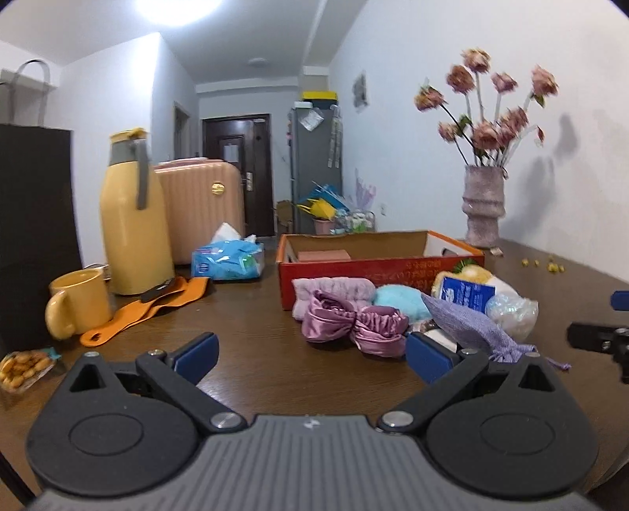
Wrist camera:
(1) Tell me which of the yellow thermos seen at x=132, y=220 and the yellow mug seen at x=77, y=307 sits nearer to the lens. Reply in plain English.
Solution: The yellow mug, it seems.
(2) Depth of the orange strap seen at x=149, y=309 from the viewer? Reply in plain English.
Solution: Somewhere near 16.0 inches.
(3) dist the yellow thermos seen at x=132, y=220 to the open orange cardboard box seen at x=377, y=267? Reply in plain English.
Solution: I get 16.6 inches.
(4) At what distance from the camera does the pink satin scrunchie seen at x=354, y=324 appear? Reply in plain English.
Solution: Roughly 12.4 inches from the viewpoint.
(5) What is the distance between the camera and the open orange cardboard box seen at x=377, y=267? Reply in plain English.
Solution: About 16.0 inches from the camera.
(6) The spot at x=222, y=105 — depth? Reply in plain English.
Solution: About 167.0 inches from the camera.
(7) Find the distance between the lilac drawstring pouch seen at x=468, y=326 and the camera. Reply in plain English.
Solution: Around 9.7 inches.
